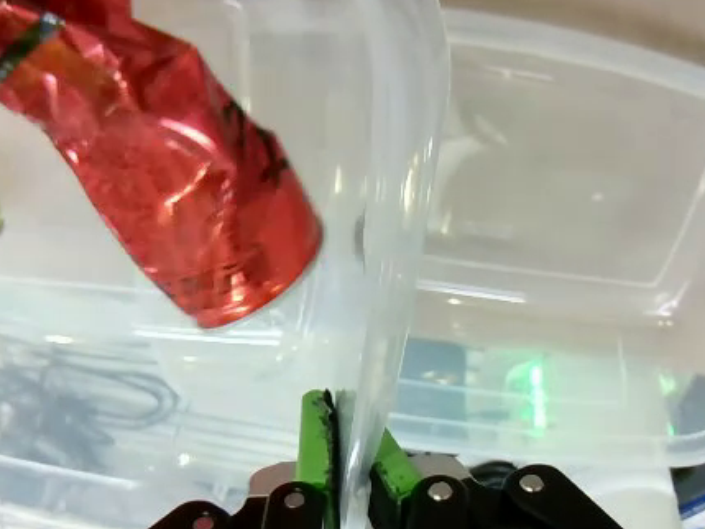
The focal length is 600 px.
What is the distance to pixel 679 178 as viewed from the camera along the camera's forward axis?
0.296 meters

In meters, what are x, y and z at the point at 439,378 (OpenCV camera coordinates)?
(0.057, 0.074, 0.381)

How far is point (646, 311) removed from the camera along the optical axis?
1.163 feet

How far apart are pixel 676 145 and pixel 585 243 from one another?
79mm

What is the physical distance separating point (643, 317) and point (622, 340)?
2.3 cm

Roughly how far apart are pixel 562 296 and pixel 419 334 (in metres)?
0.095

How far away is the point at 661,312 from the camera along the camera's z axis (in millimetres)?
353

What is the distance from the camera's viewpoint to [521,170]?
305 mm

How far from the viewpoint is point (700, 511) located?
126.9 cm

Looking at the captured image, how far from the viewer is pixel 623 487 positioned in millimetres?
418

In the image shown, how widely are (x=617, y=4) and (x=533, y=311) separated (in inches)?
7.59

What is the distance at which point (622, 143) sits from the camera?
0.288 meters

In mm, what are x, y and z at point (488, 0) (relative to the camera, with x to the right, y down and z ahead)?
(63, -122, 254)

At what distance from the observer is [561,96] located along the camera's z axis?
0.278 m

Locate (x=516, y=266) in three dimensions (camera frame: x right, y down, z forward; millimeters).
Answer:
(97, 1, 344)

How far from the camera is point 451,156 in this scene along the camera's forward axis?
1.000 ft
